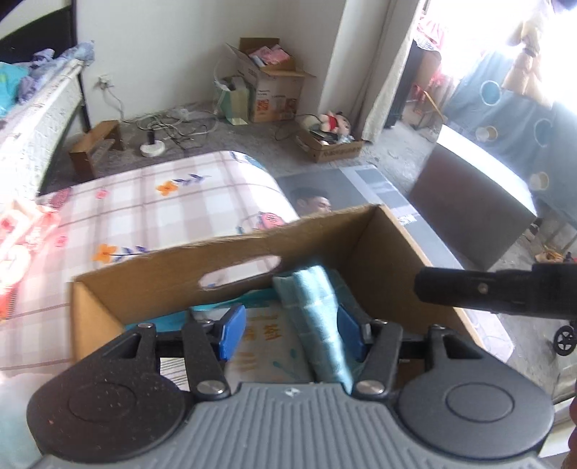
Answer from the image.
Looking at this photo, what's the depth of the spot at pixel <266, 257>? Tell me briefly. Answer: Estimated at 248 millimeters.
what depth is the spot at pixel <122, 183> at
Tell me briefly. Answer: It's roughly 370 millimeters from the lens.
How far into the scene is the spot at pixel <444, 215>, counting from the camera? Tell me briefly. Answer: 1055 millimeters.
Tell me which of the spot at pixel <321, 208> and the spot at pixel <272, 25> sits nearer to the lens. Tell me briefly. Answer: The spot at pixel <321, 208> is nearer the lens.
